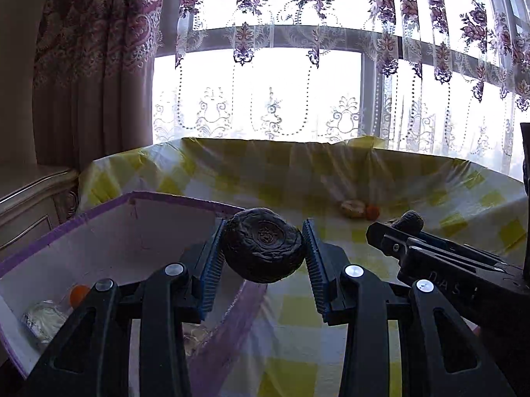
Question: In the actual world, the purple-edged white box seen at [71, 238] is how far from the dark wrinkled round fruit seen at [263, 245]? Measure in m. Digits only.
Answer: 0.316

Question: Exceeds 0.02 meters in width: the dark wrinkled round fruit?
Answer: yes

